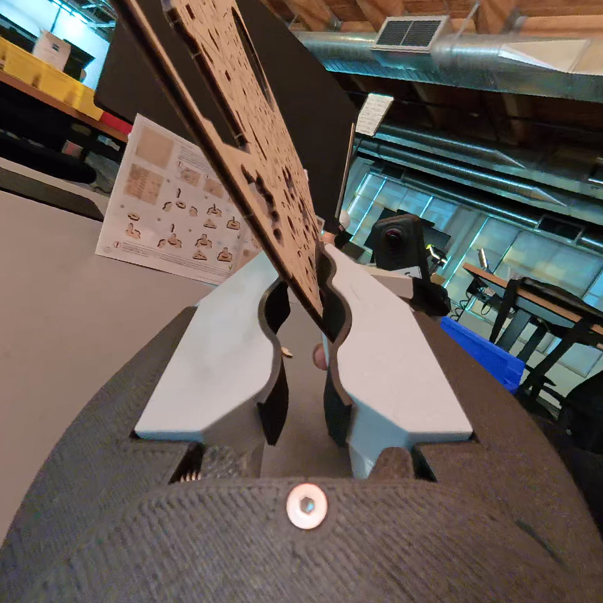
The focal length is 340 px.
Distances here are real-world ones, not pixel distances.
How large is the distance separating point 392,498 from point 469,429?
23 millimetres

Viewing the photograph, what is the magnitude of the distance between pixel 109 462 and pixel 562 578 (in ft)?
0.23

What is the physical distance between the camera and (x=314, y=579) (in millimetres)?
46

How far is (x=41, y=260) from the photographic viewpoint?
0.30 meters

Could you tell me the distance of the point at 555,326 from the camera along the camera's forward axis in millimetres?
1864

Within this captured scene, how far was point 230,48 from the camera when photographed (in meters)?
0.09

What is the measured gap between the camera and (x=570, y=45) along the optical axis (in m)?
2.19

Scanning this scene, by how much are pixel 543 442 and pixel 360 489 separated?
0.04 m

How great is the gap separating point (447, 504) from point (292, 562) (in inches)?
0.94

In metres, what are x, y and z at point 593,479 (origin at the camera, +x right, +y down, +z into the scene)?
(0.270, 0.162, 0.318)

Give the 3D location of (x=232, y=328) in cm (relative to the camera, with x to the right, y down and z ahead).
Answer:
(-1.8, 0.7, 8.9)

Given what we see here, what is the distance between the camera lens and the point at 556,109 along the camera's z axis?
135.89 inches

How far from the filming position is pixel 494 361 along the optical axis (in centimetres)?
62.5

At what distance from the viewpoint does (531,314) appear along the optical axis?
170.0cm

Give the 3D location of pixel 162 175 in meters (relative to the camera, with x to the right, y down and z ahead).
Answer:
(-0.170, -0.155, 0.409)

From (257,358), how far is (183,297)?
0.33 m

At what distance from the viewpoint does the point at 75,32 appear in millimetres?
4793

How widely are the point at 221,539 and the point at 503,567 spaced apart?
0.04 meters
